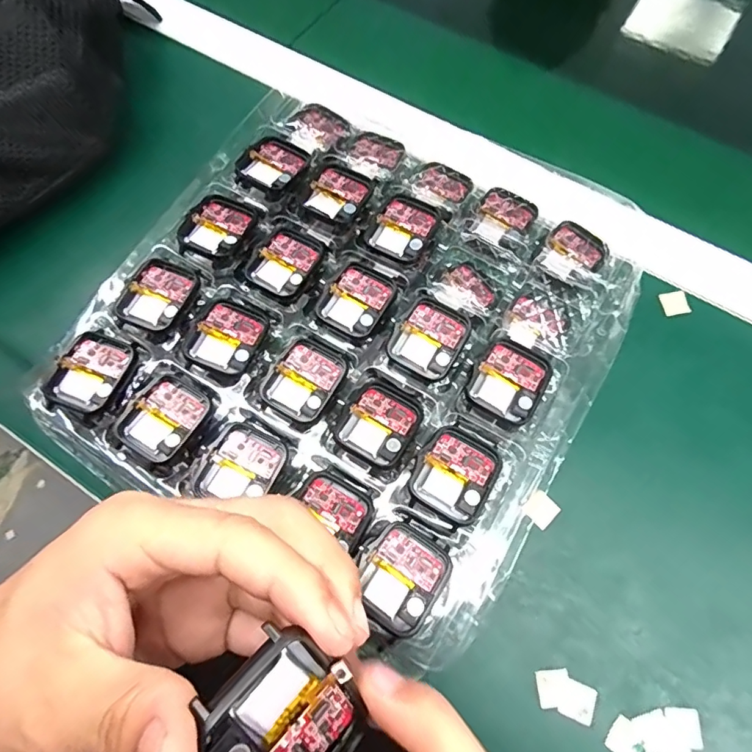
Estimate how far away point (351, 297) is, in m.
0.274
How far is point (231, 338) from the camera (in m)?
0.264
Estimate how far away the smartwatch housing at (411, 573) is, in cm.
21.9
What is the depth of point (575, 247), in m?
0.288
